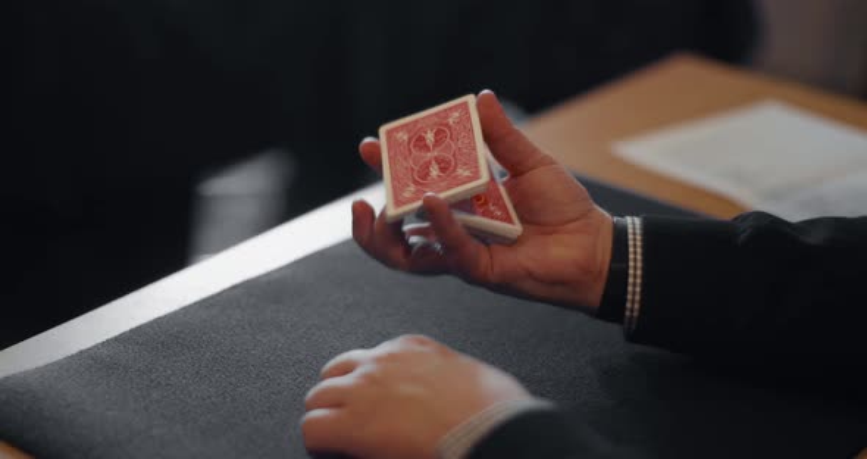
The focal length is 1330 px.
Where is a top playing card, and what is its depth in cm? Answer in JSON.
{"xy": [434, 156], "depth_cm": 82.6}
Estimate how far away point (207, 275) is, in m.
0.885
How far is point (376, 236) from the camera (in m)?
0.804
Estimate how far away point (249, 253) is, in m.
0.916
